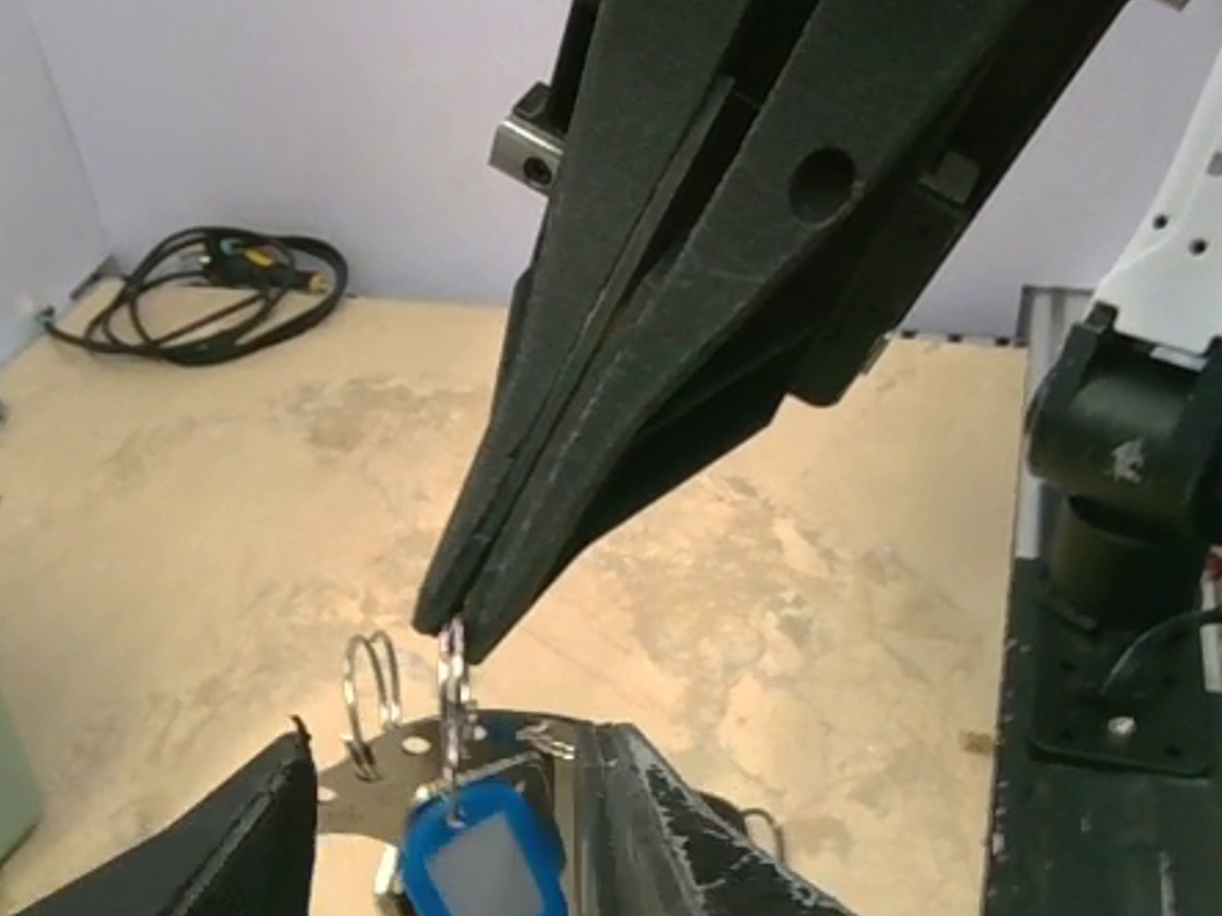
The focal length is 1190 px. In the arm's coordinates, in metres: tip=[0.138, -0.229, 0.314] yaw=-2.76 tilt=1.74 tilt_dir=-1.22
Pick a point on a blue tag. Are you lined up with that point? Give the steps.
Blue tag: pixel (475, 848)
Spot straight below the gripper: (478, 817)
Gap right in the picture ~ 0.000 m
Gap up in the picture ~ -0.002 m
Picture right, in the arm's axes = (cos(yaw), sin(yaw)) = (cos(-2.76), sin(-2.76)) = (-0.928, -0.372)
Picture up, in the arm's axes = (-sin(yaw), cos(yaw)) = (0.372, -0.928)
Move = gap right * picture right + gap up * picture up = 0.000 * (-0.928, -0.372) + (-0.002) * (0.372, -0.928) = (-0.001, 0.002) m
Target = tip + move = (0.138, -0.229) + (-0.001, 0.002) = (0.137, -0.227) m
Length of the move = sqrt((-0.001)**2 + 0.002**2) = 0.002 m
Lined up (within 0.02 m)? 0.002 < 0.02, so yes
